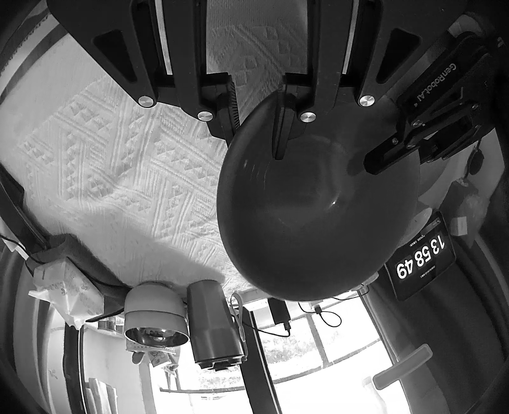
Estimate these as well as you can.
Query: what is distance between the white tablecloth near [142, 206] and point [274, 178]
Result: approximately 15.1 cm
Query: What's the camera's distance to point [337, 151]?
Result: approximately 16.1 cm
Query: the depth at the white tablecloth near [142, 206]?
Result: approximately 19.7 cm
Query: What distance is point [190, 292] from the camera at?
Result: approximately 32.4 cm
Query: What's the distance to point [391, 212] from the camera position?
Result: approximately 14.9 cm
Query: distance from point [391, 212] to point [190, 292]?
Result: approximately 34.1 cm
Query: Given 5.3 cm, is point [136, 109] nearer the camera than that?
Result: no
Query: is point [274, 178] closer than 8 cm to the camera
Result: no
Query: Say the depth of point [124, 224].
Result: approximately 20.6 cm
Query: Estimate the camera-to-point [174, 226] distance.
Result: approximately 23.2 cm
